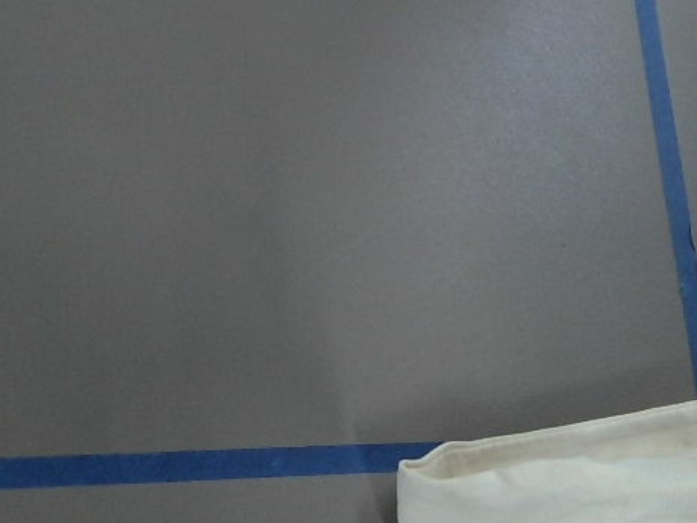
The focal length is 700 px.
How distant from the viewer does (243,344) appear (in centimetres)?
25.7

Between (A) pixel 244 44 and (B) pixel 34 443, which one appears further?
(A) pixel 244 44

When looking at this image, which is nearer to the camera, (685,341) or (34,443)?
(34,443)

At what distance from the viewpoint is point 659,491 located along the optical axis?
242 mm

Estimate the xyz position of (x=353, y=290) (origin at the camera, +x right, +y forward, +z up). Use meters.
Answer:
(0.002, 0.265, -0.011)

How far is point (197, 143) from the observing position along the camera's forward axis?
0.277 m

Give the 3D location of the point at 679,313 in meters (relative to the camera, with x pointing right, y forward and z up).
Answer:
(0.132, 0.275, -0.021)

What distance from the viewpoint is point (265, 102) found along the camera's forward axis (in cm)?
28.4

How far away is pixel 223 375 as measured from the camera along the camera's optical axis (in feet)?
0.833

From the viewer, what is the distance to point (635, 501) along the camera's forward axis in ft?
0.784

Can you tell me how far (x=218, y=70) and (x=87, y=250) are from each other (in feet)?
0.288

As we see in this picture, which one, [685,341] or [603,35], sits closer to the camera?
[685,341]

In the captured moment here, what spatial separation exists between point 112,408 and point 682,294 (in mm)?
221

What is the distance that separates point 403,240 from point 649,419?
0.112m

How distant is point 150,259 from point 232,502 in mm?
92

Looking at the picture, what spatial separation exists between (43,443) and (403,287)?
137 millimetres

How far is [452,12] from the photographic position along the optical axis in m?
0.302

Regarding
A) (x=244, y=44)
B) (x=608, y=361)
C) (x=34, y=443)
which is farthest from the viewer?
(x=244, y=44)

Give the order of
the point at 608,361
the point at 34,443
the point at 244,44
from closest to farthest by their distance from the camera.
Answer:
the point at 34,443
the point at 608,361
the point at 244,44

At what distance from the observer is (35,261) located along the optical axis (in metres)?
0.260

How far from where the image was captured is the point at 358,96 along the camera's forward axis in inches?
11.34

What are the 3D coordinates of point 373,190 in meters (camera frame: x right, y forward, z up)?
(0.010, 0.277, 0.028)

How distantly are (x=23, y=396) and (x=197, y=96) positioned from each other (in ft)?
0.419
